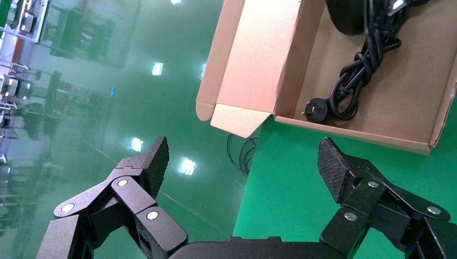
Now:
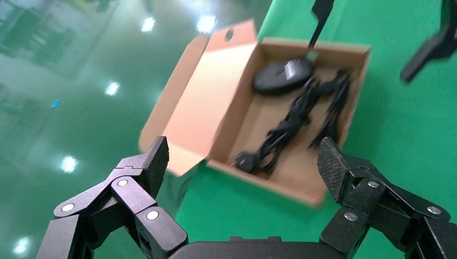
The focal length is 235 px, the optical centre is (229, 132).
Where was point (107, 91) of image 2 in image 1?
[154, 71]
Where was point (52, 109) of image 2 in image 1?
[112, 98]
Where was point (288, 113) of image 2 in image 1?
[364, 42]
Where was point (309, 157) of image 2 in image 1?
[401, 92]
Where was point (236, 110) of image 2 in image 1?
[297, 54]
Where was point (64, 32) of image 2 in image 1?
[105, 22]
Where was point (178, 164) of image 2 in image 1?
[241, 126]
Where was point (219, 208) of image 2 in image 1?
[293, 166]
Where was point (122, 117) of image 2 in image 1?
[172, 93]
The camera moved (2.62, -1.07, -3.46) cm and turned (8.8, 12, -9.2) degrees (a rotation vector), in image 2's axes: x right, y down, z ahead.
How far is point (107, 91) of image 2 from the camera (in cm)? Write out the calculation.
Match in image 1: (154, 71)
Lens distortion: small
Corrected for the turn = (154, 71) rotated by (-8.8, -12, 9.2) degrees = (108, 89)
Shift in y = 89 - 91 = -2 px, too small to triangulate
Depth ≈ 174.5 cm
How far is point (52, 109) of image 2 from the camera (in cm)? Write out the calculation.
Match in image 1: (112, 98)
Lens distortion: small
Corrected for the turn = (112, 98) rotated by (-8.8, -12, 9.2) degrees = (51, 107)
Shift in y = 107 - 109 = -2 px, too small to triangulate
Depth ≈ 195.9 cm
